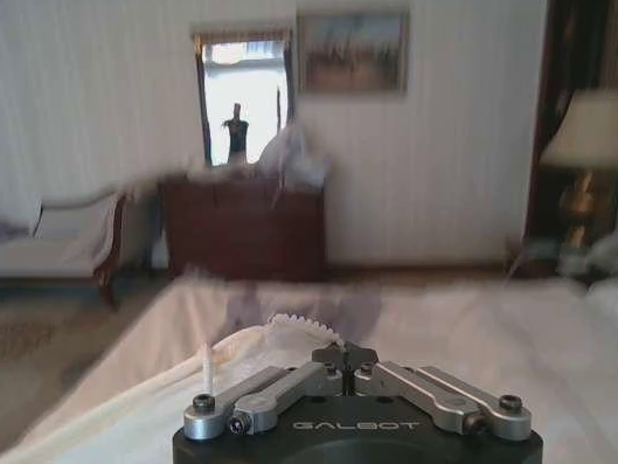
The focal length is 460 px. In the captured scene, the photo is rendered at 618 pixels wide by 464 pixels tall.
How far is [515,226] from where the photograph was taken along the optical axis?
357.8 centimetres

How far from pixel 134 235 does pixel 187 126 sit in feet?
3.11

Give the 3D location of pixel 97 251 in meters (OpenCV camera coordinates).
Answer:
(-1.448, 0.138, 3.158)

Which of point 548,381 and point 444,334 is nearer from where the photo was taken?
point 548,381

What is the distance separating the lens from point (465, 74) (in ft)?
10.95

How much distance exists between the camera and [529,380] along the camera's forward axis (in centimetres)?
104.8

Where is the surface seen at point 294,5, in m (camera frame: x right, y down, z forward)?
(-0.097, -1.616, 3.321)

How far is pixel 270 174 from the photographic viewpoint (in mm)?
3172

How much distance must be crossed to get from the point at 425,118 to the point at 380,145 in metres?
0.39

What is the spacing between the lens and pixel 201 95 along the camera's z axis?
3495 mm

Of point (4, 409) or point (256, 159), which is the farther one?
point (256, 159)

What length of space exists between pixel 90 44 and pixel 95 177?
99.4 centimetres

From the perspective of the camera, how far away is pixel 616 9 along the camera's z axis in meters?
2.33

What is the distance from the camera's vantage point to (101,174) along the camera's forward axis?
374.7cm

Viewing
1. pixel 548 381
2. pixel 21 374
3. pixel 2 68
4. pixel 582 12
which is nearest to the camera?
pixel 548 381

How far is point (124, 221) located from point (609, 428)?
9.520ft

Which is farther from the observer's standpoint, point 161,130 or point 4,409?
point 161,130

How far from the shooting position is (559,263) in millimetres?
2042

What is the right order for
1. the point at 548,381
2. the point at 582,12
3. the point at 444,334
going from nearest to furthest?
1. the point at 548,381
2. the point at 444,334
3. the point at 582,12

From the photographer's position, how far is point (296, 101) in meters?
3.46

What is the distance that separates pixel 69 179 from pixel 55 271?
3.203 ft

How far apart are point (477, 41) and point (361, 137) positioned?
3.439 feet

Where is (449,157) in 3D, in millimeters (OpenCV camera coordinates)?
(1071, -569, 3493)
